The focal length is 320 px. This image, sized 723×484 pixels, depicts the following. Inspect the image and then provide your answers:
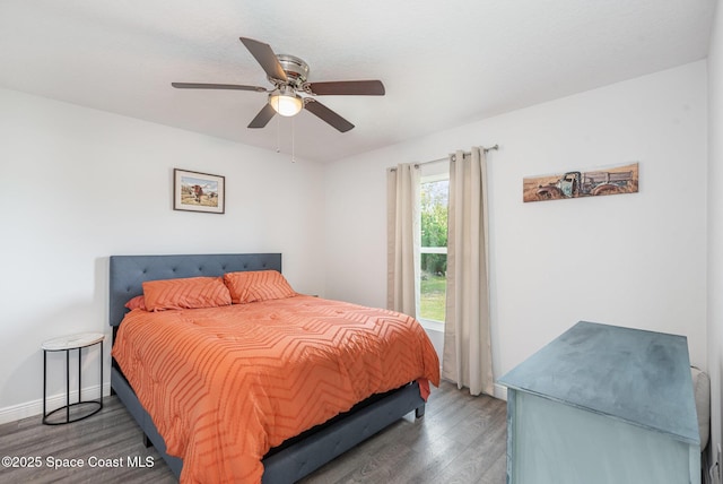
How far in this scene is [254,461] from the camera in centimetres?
143

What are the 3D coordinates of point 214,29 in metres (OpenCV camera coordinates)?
(-0.82, -1.18, 1.80)

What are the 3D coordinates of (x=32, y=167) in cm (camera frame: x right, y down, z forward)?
(-265, -60, 260)

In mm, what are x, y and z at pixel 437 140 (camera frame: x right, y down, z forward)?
(801, -1062, 3396)

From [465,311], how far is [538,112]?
1.85 m

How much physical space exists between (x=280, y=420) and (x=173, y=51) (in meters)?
2.23

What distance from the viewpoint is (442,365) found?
327 cm

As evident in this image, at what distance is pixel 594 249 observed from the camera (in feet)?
7.98

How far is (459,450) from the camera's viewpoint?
2.14 meters

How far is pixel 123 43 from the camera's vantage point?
1.93 m

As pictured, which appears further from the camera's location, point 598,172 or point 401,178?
point 401,178

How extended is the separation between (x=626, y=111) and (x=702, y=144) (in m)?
0.49

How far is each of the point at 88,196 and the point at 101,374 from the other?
157cm

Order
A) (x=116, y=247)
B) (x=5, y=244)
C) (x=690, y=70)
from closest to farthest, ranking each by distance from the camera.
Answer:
(x=690, y=70) < (x=5, y=244) < (x=116, y=247)

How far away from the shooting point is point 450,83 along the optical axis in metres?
2.37

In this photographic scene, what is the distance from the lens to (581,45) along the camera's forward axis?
6.30 ft

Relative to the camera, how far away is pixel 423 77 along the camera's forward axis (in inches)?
90.0

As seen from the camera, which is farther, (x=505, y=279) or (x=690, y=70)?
(x=505, y=279)

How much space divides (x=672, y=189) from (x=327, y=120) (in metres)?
2.35

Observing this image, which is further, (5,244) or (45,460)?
(5,244)

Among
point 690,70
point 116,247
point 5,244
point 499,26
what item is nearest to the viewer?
point 499,26

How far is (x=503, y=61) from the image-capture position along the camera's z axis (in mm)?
2096

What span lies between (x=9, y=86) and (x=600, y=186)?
4.52 m
